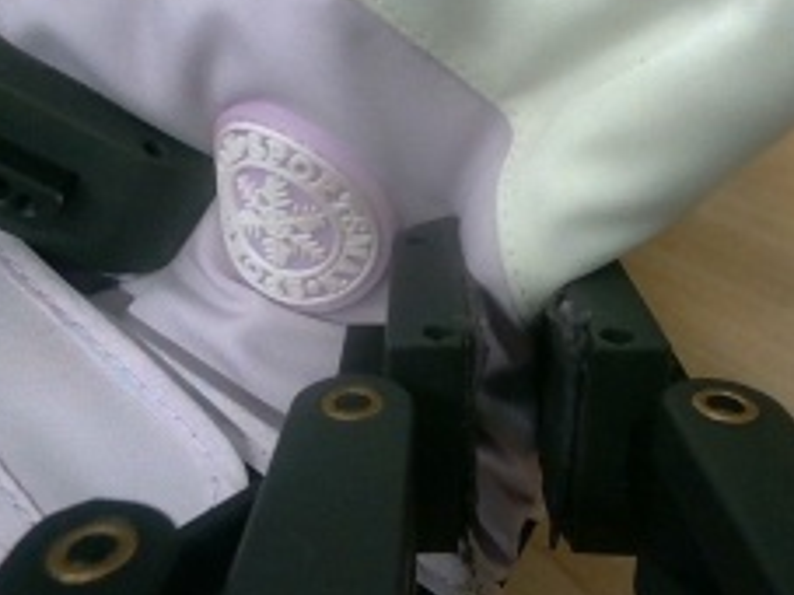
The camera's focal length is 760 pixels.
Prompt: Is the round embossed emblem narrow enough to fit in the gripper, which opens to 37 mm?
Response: Yes

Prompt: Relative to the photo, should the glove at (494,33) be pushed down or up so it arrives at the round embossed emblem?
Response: Down

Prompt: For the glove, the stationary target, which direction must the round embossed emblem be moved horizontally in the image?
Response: Right

